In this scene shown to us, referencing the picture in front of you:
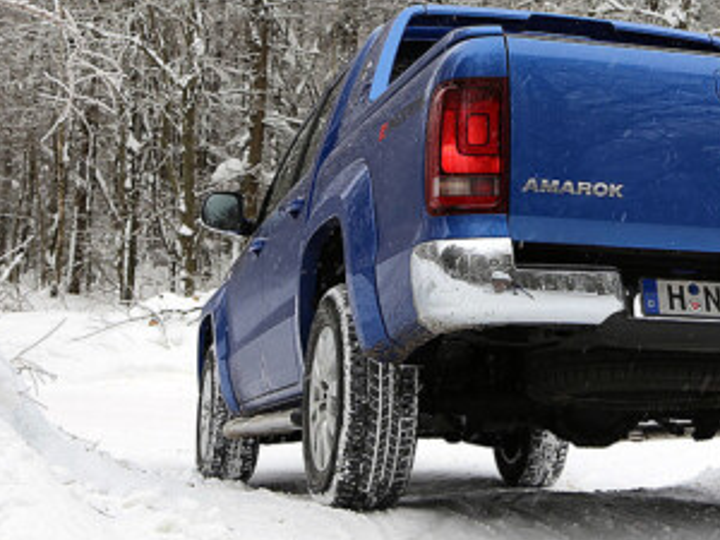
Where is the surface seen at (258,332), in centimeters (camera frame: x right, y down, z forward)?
(-51, 31, 596)

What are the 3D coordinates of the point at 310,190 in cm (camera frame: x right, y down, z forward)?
(-22, -36, 522)

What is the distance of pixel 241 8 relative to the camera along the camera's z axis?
812 inches

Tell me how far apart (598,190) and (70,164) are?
2541 centimetres

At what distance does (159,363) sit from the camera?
14.5 m

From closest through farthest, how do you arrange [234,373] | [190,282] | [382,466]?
[382,466]
[234,373]
[190,282]

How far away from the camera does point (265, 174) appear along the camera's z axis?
74.3ft

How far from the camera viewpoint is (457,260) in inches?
134

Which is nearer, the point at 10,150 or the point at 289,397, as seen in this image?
the point at 289,397

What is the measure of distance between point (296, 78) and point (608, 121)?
2044 cm

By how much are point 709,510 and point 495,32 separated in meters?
2.51

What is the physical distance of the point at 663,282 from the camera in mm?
3542

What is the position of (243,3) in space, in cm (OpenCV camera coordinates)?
(-204, -469, 2026)

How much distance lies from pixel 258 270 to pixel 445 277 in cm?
285

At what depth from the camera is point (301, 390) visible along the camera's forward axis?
16.6 feet

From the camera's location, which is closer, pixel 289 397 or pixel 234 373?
pixel 289 397

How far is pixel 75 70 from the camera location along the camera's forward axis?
3.80 metres

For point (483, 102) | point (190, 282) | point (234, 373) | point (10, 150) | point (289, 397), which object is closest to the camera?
point (483, 102)

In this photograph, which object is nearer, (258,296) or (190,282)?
(258,296)

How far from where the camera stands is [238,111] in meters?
24.4

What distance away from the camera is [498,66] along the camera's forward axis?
3462 mm

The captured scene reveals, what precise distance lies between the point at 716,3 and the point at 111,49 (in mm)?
12341

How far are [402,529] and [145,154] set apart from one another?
25402 mm
